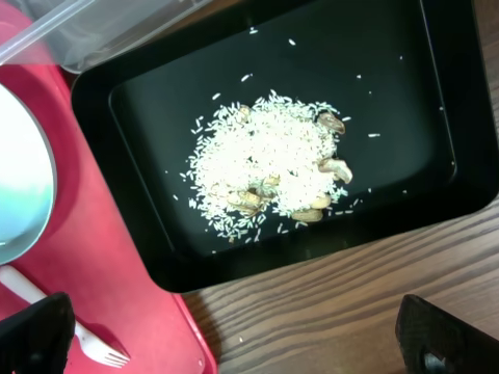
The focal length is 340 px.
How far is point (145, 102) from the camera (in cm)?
27.5
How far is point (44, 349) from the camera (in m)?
0.081
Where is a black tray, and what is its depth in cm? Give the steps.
Position in the image: (425, 125)
Edges: (105, 178), (484, 72)
Size in pixels = √((484 − 105)² + (178 − 72)²) = 394 px
Real size ≈ 27.1 cm
Distance from the camera = focal length × real size ÷ size in pixels = 340 × 27.1 ÷ 394 = 23.4 cm
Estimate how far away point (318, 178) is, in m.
0.273
